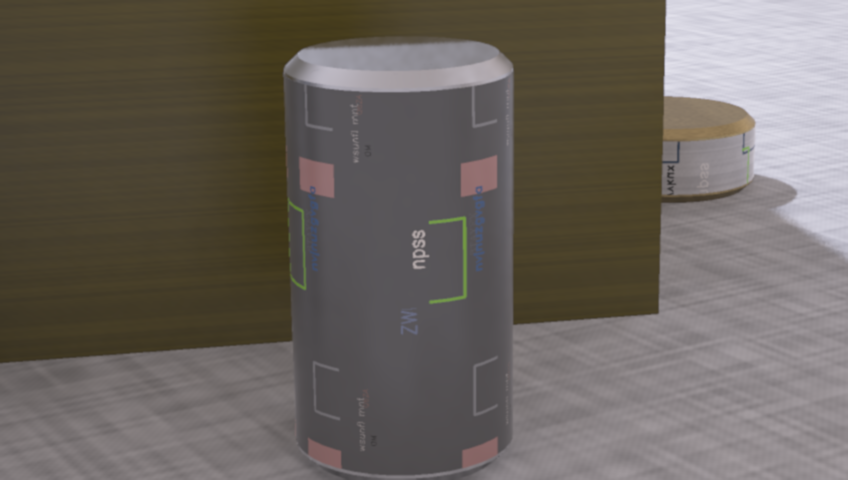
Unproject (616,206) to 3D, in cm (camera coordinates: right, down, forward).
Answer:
(7.0, -1.2, 65.6)

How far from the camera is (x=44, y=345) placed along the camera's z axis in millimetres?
628

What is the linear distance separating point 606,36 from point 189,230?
0.534 feet

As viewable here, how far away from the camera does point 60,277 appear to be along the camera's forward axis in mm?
623

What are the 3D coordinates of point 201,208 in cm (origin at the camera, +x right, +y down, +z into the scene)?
(-7.8, -1.1, 62.6)

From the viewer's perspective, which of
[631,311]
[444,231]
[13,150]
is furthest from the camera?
[631,311]

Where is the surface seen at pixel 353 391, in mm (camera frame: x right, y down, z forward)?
(-20, 43, 512)

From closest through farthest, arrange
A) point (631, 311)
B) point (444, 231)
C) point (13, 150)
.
point (444, 231) → point (13, 150) → point (631, 311)

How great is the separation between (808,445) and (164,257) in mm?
231

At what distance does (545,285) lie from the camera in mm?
659

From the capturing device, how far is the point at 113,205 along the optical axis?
62.0 cm

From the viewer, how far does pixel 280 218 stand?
63.3 centimetres

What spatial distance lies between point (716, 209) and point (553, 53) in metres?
0.207

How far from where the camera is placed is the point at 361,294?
0.503 metres

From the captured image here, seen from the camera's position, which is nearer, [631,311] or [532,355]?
[532,355]

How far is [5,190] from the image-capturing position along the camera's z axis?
61.1 centimetres

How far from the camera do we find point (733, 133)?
0.826m

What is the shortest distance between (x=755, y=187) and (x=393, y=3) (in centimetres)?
29.4

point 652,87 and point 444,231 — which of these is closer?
point 444,231

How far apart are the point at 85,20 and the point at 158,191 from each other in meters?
0.064

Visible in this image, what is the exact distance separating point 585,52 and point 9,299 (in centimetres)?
22.0

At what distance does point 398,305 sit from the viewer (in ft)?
1.645
